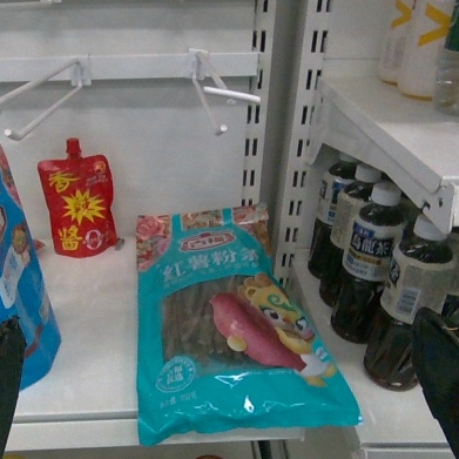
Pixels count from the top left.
The lateral shift required before the jaws line up with the teal snack bag at (238,321) is 6.5cm right.
Along where the gripper points, the separation between its tips and the teal snack bag at (238,321) is 31.2cm.
